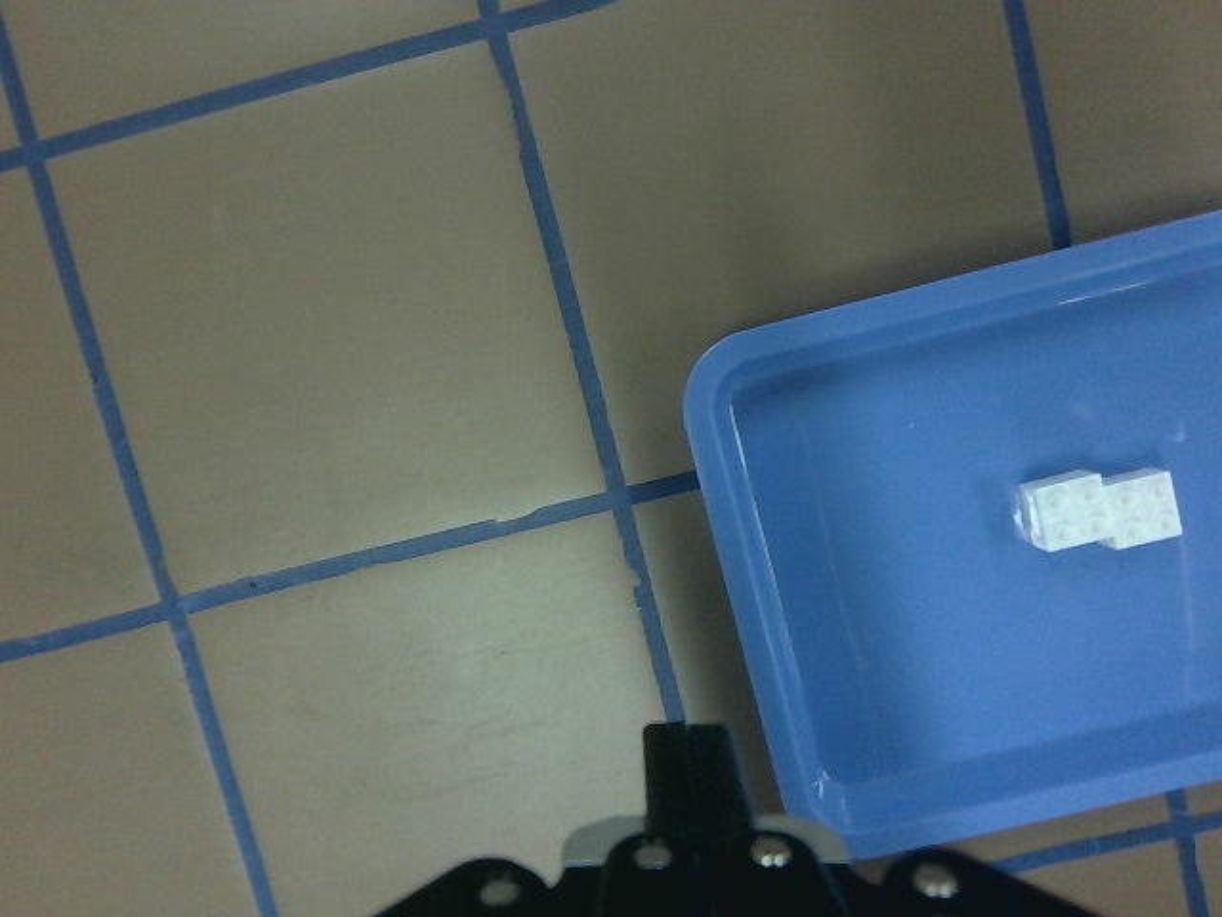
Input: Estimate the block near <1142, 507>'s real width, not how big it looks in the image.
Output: Roughly 3.1 cm
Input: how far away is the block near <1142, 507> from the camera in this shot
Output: Roughly 41.9 cm
